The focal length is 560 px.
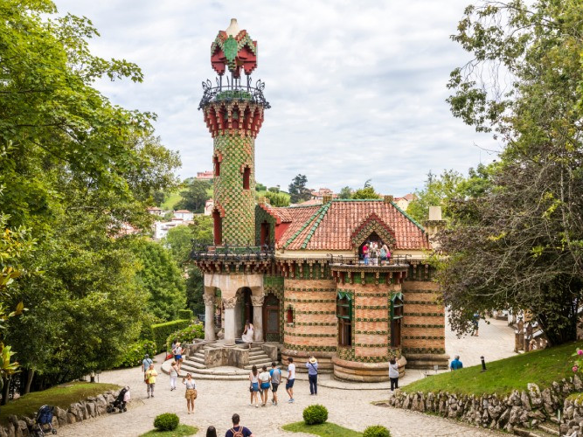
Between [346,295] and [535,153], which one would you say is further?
[346,295]

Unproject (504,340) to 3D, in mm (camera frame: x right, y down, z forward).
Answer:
(13996, 8007, 36940)

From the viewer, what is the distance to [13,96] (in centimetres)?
1362

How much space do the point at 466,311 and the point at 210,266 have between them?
14.1 meters

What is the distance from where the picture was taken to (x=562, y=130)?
628 inches

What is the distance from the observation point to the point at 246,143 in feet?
98.8

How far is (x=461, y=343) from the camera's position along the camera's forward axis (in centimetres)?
3525

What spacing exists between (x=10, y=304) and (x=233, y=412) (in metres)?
8.60

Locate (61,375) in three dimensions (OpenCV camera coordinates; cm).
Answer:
(-1112, 759, 2679)

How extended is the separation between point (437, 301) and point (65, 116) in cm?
1443

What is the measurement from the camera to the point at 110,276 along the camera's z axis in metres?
22.8

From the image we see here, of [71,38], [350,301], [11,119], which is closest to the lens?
[11,119]

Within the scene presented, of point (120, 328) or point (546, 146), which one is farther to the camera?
point (120, 328)

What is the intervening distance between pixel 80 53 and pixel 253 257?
611 inches

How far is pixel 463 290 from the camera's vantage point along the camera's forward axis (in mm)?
17751

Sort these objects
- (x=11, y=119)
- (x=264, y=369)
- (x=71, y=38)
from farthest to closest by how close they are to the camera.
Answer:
(x=264, y=369) → (x=71, y=38) → (x=11, y=119)

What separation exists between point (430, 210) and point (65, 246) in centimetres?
1775

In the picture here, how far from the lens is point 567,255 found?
1572 cm

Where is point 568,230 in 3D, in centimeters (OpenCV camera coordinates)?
(751, 32, 1528)

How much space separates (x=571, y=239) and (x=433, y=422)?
704 centimetres

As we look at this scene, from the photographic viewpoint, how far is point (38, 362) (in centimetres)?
1758

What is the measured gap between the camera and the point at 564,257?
16.0m
